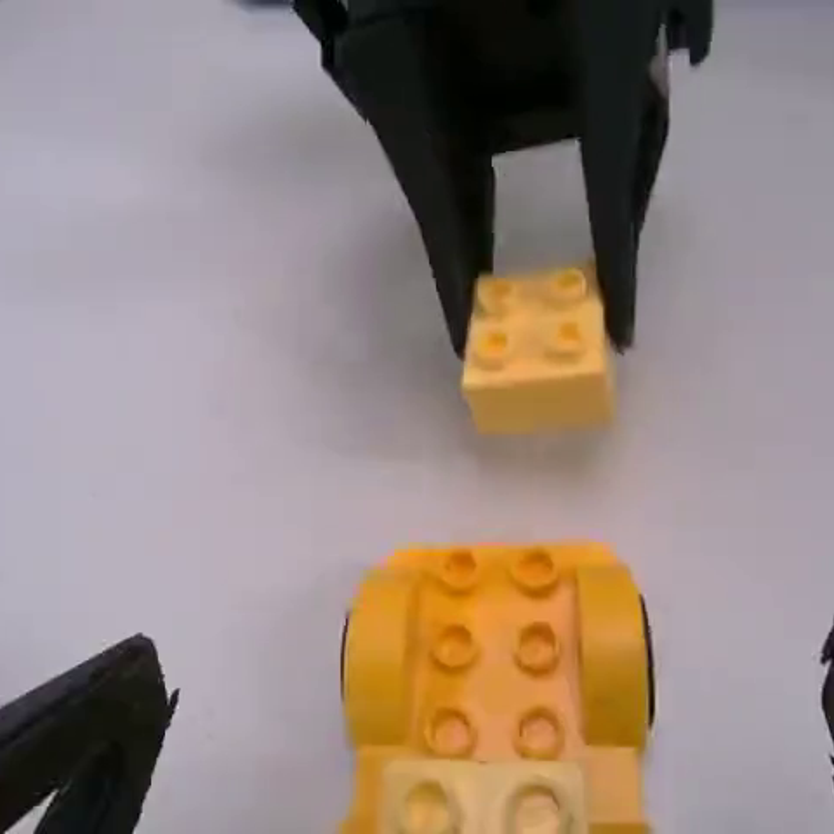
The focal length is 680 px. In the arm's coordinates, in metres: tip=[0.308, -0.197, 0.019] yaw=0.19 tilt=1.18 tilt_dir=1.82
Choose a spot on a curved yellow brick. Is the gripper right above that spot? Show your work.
Curved yellow brick: at (610, 624)
Where the gripper would land: (518, 731)
Gap right in the image ~ 0.018 m
Gap up in the image ~ 0.017 m
Image right, in the arm's axes = (cos(yaw), sin(yaw)) = (cos(0.19), sin(0.19)) = (0.982, 0.189)
Image up, in the arm's axes = (-sin(yaw), cos(yaw)) = (-0.189, 0.982)
Move = gap right * image right + gap up * image up = 0.018 * (0.982, 0.189) + 0.017 * (-0.189, 0.982) = (0.014, 0.020) m
Target = tip + move = (0.308, -0.197) + (0.014, 0.020) = (0.322, -0.177) m
Length of the move = sqrt(0.014**2 + 0.020**2) = 0.024 m
Lined up (within 0.02 m)? 0.024 >= 0.02, so no
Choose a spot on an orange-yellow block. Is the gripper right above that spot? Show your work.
Orange-yellow block: at (537, 357)
Where the gripper would land: (518, 731)
Gap right in the image ~ 0.009 m
Gap up in the image ~ 0.073 m
Image right, in the arm's axes = (cos(yaw), sin(yaw)) = (cos(0.19), sin(0.19)) = (0.982, 0.189)
Image up, in the arm's axes = (-sin(yaw), cos(yaw)) = (-0.189, 0.982)
Move = gap right * image right + gap up * image up = 0.009 * (0.982, 0.189) + 0.073 * (-0.189, 0.982) = (-0.005, 0.073) m
Target = tip + move = (0.308, -0.197) + (-0.005, 0.073) = (0.303, -0.124) m
Length of the move = sqrt((-0.005)**2 + 0.073**2) = 0.073 m
Lined up (within 0.02 m)? 0.073 >= 0.02, so no
